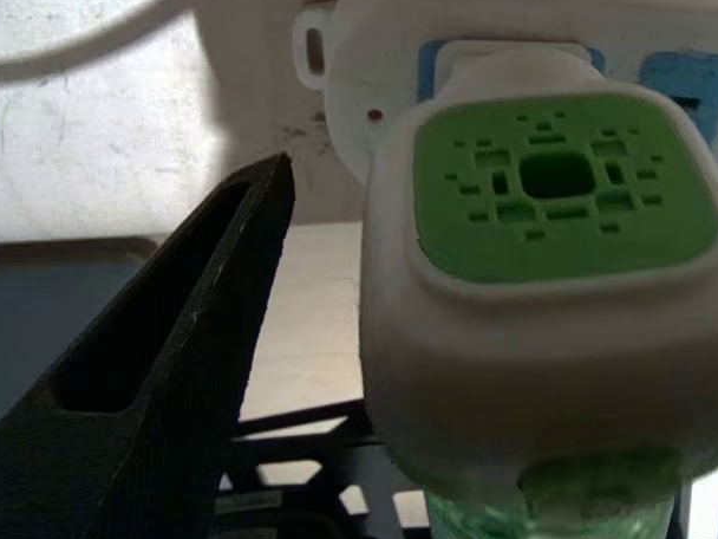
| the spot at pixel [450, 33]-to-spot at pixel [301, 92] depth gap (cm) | 5.1 |
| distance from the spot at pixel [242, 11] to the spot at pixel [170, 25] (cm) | 1.8 |
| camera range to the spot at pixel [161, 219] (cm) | 23.6 |
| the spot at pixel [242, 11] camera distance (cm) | 18.3 |
